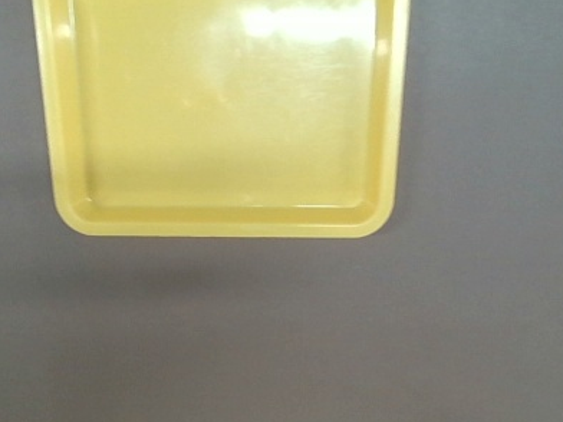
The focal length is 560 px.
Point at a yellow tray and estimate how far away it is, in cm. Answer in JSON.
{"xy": [221, 75], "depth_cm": 53.1}
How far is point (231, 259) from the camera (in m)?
0.586
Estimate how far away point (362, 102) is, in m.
0.531
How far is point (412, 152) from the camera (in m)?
0.541
